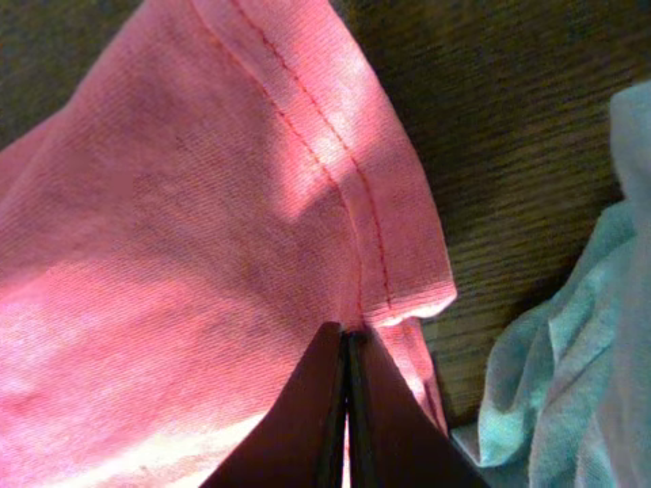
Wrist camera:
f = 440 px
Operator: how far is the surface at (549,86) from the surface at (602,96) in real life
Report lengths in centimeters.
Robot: roughly 1.2 cm
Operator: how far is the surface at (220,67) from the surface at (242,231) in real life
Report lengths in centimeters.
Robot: roughly 3.9 cm
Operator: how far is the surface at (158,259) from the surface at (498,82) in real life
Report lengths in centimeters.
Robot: roughly 9.2 cm
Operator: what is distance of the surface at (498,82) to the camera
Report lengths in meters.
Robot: roughly 0.092 m
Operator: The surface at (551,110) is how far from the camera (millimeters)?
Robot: roughly 93 mm
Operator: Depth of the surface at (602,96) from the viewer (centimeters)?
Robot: roughly 9.0 cm
